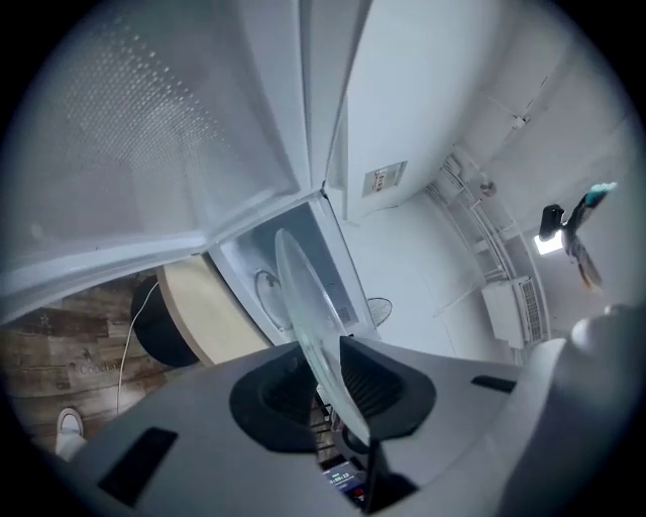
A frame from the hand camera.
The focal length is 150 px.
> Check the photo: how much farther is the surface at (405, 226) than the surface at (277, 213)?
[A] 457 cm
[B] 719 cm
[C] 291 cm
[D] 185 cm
D
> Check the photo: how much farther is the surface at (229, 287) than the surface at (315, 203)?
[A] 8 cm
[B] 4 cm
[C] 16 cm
B
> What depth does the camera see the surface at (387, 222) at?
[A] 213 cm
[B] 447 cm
A
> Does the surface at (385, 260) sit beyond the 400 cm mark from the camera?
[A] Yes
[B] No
B
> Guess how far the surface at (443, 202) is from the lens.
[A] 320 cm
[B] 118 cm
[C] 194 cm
C
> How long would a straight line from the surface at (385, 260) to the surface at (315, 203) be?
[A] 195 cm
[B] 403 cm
A
